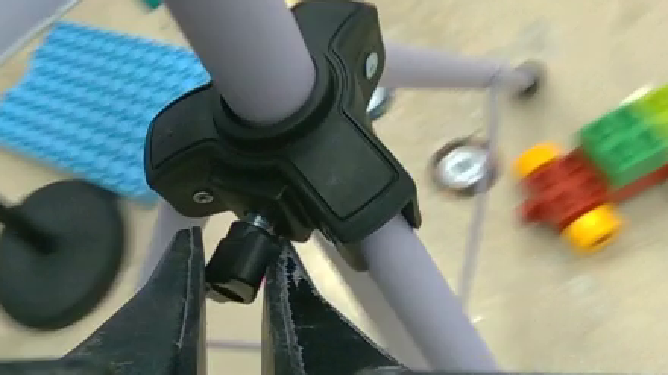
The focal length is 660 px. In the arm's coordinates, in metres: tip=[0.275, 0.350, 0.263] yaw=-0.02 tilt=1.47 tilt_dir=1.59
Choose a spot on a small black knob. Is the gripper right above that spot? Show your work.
Small black knob: pixel (240, 260)
Spot straight below the gripper: (234, 286)
Offset right in the image: about 0.010 m
Offset up in the image: about -0.009 m, after correcting for the viewing angle (in raw pixels, the point is above the landing spot)
Image right, in the arm's axes = (cos(yaw), sin(yaw)) = (cos(-0.02), sin(-0.02)) = (1.000, -0.020)
Image up, in the arm's axes = (-sin(yaw), cos(yaw)) = (0.020, 1.000)
Move = offset right * image right + offset up * image up = 0.010 * (1.000, -0.020) + (-0.009) * (0.020, 1.000) = (0.010, -0.009) m
Goal = tip + move = (0.275, 0.350) + (0.010, -0.009) = (0.285, 0.341) m
Distance to move = sqrt(0.010^2 + (-0.009)^2) = 0.013 m
Lined up (within 0.02 m)? 0.013 < 0.02, so yes
